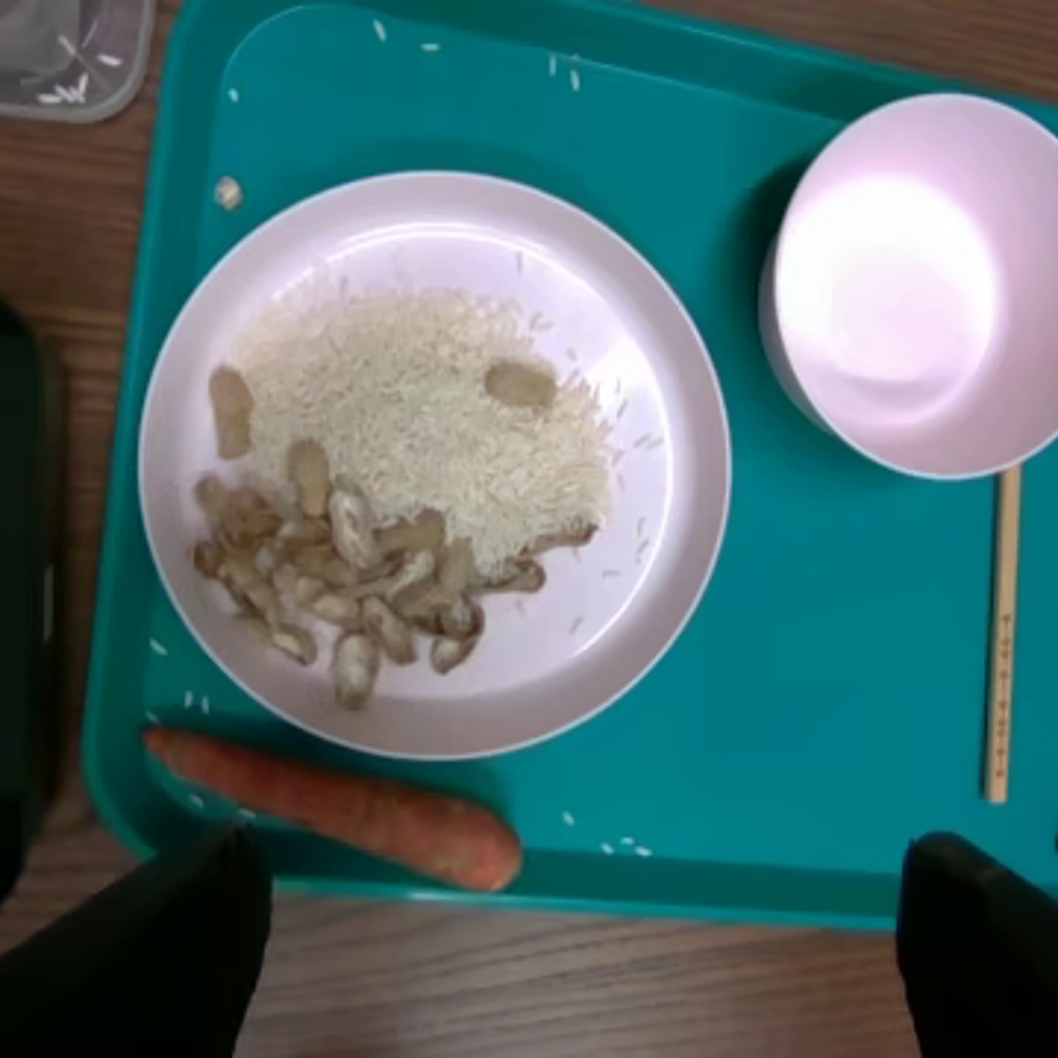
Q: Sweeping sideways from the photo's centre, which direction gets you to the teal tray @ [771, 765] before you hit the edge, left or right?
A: right
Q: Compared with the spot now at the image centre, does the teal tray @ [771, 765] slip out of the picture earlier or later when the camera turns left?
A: earlier
